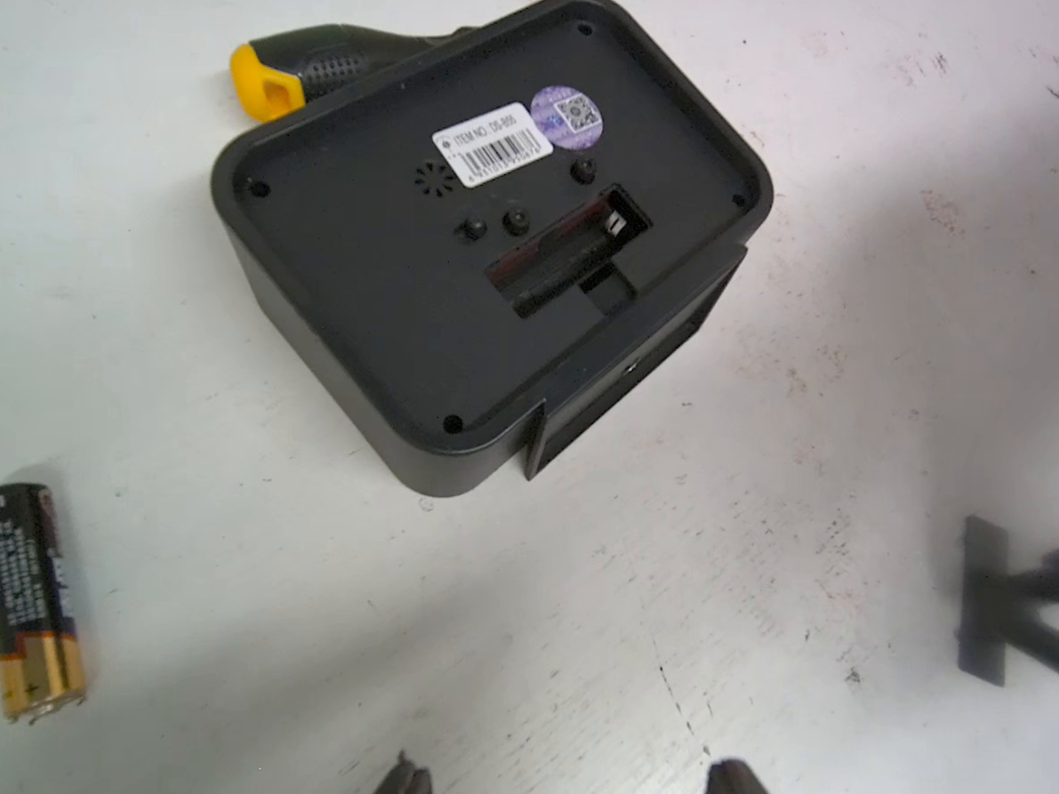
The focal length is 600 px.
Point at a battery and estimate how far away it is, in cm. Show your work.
Position in the image: (32, 597)
Opposite edges: (14, 483), (46, 711)
Span in the image = sqrt((46 - 14)**2 + (711 - 483)**2) = 230 px
Real span ~ 5.0 cm
Depth = focal length * real span / span in the image = 600 * 5.0 / 230 = 13.0 cm
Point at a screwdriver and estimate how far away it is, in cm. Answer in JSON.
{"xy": [295, 71], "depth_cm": 18.1}
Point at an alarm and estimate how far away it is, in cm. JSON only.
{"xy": [489, 237], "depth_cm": 16.6}
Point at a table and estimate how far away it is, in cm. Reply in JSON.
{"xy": [284, 646], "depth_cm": 15.5}
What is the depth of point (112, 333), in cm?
16.7
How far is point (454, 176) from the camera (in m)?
0.169
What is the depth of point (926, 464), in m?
0.229
